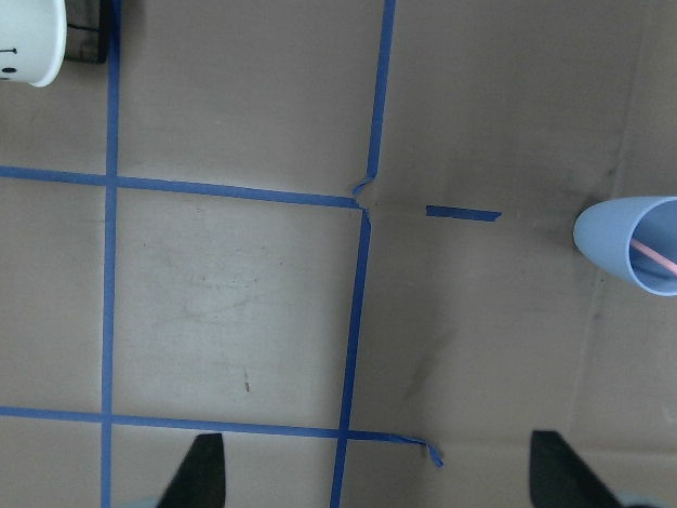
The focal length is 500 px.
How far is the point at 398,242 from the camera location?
1.591 ft

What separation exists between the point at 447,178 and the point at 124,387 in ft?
1.24

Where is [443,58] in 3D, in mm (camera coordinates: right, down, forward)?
(96, -179, 456)

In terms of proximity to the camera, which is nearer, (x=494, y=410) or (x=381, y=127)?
(x=381, y=127)

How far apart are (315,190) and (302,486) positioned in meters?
0.31

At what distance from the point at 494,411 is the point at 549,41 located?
0.37 meters

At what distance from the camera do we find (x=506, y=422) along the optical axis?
0.52m

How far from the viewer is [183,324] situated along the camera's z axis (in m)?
0.49

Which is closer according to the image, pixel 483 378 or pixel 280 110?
pixel 280 110

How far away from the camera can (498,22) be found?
45.2 centimetres

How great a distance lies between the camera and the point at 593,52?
0.46m

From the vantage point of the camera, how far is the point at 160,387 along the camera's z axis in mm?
502

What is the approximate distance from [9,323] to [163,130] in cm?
24.2

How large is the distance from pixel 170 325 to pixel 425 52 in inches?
13.94

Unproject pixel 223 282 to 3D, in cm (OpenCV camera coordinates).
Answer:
(-11.1, 2.8, 48.5)

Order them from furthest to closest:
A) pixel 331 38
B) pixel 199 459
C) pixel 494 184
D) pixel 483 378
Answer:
pixel 483 378
pixel 494 184
pixel 331 38
pixel 199 459

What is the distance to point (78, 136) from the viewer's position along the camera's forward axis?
1.499 ft

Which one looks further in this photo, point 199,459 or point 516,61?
point 516,61

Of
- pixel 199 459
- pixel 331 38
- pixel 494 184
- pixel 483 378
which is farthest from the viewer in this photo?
pixel 483 378

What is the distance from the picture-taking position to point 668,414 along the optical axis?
52.8 cm

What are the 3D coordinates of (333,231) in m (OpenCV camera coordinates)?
(-0.005, -0.021, 0.481)

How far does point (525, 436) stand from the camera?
0.53 m
